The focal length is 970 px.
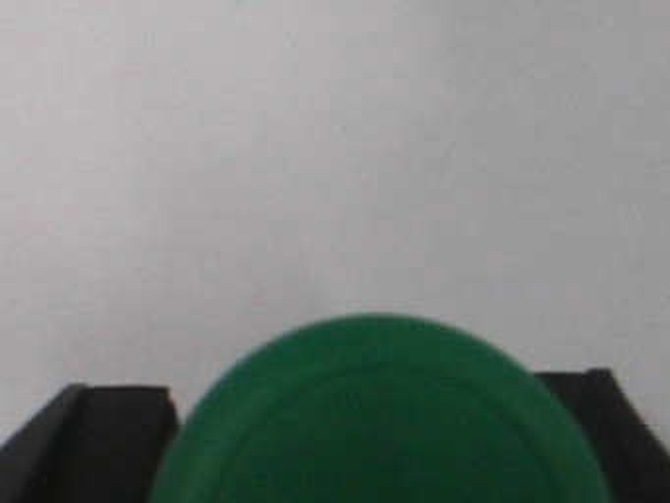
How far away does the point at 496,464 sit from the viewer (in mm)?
83

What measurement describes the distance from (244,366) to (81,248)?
0.080 m

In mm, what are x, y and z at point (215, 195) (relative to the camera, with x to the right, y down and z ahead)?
(-20, -9, 163)

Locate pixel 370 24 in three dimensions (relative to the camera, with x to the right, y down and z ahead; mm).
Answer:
(6, -41, 172)

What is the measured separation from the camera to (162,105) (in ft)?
0.547

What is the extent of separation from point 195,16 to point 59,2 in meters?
0.024

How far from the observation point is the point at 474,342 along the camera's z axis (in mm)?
89

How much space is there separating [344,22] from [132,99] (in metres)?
0.040

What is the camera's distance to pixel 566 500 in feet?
0.267

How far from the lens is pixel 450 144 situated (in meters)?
0.167

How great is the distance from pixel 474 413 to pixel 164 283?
0.278ft

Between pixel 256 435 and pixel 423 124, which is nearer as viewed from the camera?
pixel 256 435

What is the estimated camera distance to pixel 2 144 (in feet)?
0.538

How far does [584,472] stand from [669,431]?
8.2 centimetres

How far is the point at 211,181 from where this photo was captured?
0.164 m

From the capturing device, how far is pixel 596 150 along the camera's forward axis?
168mm

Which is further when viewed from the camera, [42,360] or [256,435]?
[42,360]

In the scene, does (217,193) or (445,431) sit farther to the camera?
(217,193)

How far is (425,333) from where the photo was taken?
0.090 meters

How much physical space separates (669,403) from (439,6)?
7.8 cm

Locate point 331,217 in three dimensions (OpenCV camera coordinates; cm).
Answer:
(-0.1, -0.6, 16.3)
